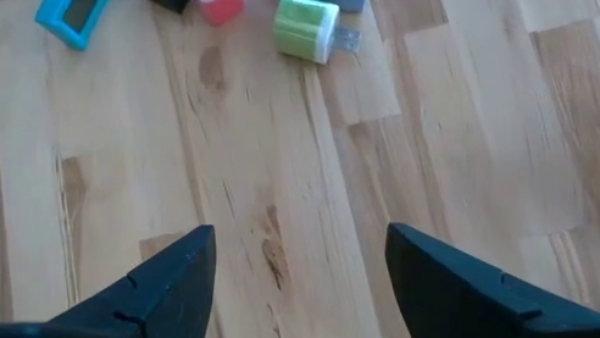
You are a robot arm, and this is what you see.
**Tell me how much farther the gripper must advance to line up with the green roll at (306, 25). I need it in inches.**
5.8 in ahead.

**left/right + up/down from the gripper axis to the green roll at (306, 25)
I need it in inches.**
It's 0.4 in right and 2.2 in up in the gripper's frame.

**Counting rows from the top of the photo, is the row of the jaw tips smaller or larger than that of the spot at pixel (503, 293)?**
The row number is smaller for the jaw tips.

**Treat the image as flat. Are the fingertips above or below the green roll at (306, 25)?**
The fingertips appear below the green roll at (306, 25) in the image.

